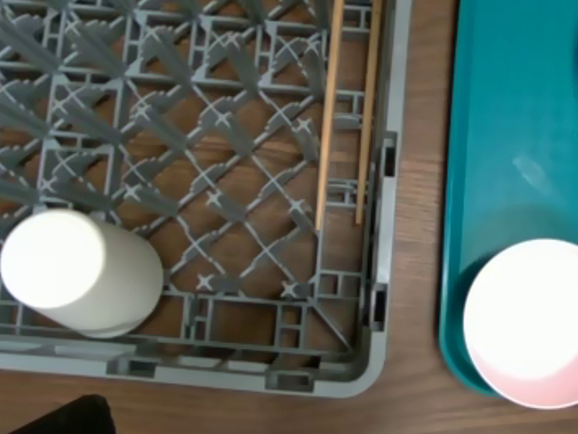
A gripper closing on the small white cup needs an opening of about 2.6 inches.
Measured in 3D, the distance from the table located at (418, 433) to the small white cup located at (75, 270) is 10.7 inches.
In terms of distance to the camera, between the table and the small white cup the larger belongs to the table.
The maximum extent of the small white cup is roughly 3.8 inches.
